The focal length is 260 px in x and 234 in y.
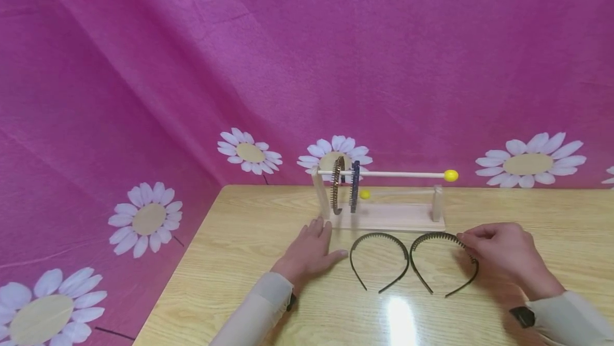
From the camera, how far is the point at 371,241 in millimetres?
585

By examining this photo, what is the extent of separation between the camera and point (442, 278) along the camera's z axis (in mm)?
497

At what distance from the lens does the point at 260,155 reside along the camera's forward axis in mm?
688

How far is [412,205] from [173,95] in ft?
2.005

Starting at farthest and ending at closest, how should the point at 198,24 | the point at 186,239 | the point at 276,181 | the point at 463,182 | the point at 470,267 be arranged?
the point at 276,181 → the point at 186,239 → the point at 463,182 → the point at 470,267 → the point at 198,24

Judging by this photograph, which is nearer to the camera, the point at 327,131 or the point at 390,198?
the point at 327,131

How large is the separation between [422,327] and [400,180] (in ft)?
1.145

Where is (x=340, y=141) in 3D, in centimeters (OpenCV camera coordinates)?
(7.7, -8.1, 59.8)

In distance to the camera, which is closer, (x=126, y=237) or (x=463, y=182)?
(x=126, y=237)

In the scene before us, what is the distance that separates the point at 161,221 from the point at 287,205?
0.314 m

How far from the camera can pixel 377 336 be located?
0.458 metres

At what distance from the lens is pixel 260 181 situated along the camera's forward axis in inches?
31.16

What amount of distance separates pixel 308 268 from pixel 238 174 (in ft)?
1.321

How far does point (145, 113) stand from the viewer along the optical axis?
571 mm

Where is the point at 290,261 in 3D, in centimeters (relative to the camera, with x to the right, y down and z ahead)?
(-3.2, 19.1, 50.2)

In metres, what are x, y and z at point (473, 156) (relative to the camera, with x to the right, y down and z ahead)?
(0.353, -0.037, 0.557)

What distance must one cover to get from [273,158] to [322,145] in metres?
0.145

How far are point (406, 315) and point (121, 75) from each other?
2.457ft

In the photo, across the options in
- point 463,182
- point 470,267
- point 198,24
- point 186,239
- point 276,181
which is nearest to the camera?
point 198,24

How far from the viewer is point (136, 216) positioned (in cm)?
52.7

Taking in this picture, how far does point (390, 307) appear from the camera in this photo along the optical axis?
0.483 meters

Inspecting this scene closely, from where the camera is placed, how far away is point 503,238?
392mm

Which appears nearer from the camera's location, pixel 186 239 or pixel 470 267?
pixel 470 267
